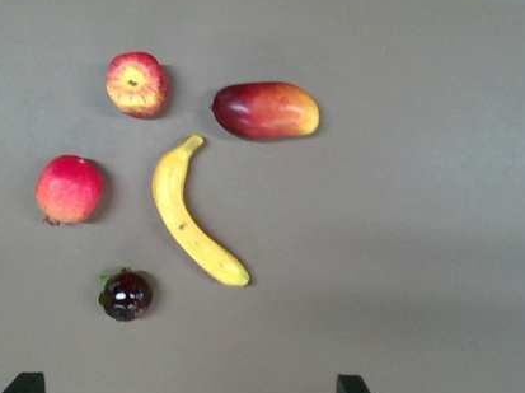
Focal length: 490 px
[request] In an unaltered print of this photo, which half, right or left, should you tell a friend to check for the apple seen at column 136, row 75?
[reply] Left
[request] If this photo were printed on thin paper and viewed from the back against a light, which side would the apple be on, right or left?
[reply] Right
